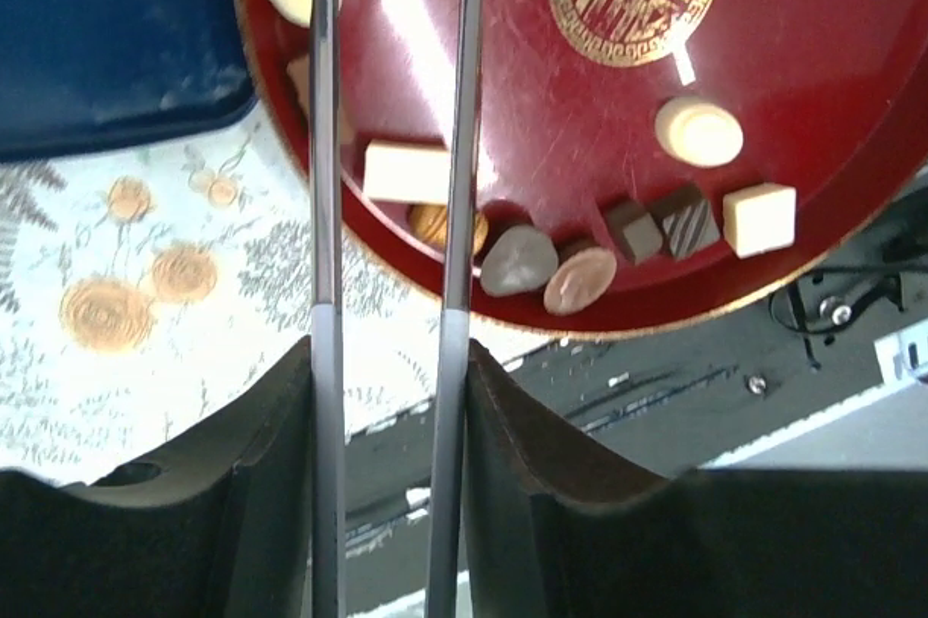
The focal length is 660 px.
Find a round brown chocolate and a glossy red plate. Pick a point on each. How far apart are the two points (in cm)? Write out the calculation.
Round brown chocolate: pixel (579, 283), depth: about 28.8 cm
Glossy red plate: pixel (816, 9), depth: about 26.7 cm
Gap in the image plane: about 14.7 cm
Depth gap = 28.8 - 26.7 = 2.1 cm
Straight-line distance = sqrt(gap in the image plane^2 + depth gap^2) = sqrt(14.7^2 + 2.1^2) = 14.8 cm
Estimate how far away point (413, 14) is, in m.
0.250
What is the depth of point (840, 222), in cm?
29.1
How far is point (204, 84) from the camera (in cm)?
25.2
